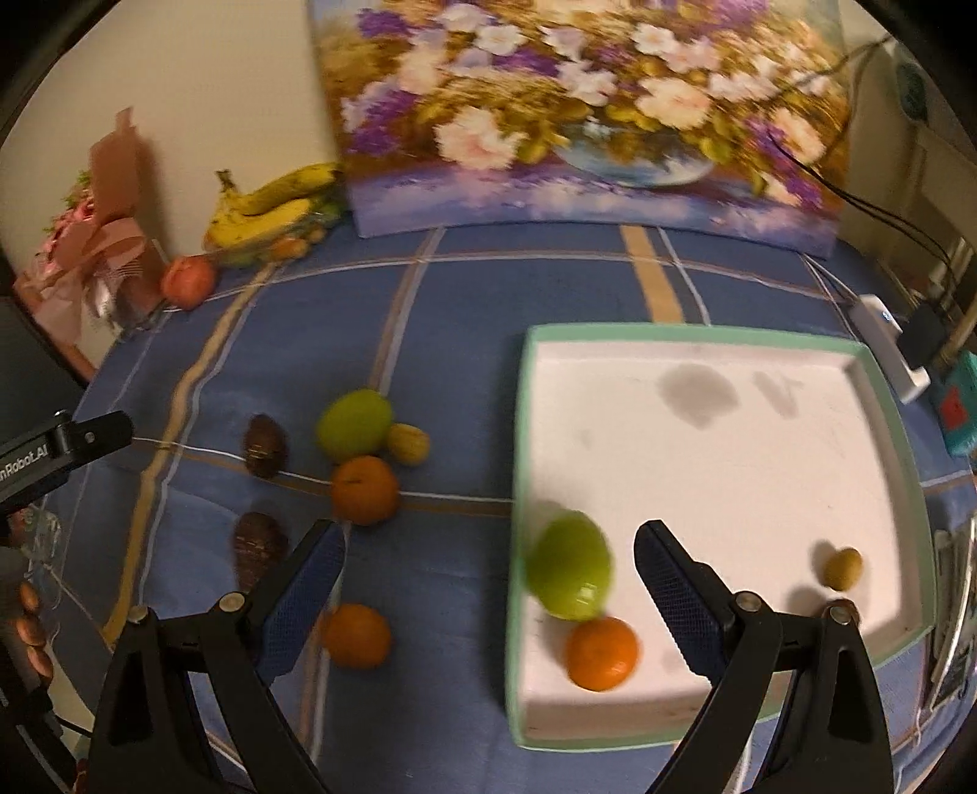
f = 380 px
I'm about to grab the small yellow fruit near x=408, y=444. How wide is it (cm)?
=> 2.6 cm
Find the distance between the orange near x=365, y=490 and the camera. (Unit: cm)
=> 18.7 cm
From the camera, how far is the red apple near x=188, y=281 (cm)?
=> 35.4 cm
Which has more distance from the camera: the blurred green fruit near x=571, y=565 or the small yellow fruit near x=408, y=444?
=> the small yellow fruit
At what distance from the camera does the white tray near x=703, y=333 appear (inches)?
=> 8.4 in
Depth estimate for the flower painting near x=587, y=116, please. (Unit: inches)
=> 10.2 in
